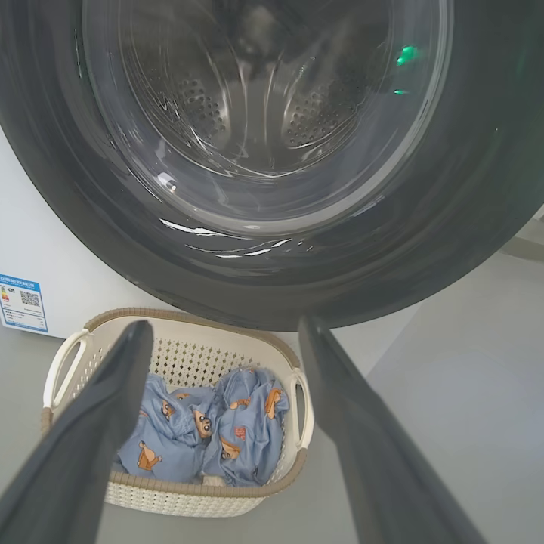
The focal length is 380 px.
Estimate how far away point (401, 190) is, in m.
0.366
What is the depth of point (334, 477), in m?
0.527
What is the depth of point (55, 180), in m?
0.385
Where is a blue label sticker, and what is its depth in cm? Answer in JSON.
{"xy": [19, 292], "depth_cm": 52.8}
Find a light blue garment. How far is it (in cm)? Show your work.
Position in the image: (244, 448)
Opposite edges: (216, 421), (282, 433)
Size in the image = sqrt((282 - 216)^2 + (433 - 421)^2) = 67 px
True size: about 8.4 cm
Depth = focal length * true size / size in the image = 380 * 8.4 / 67 = 47.6 cm
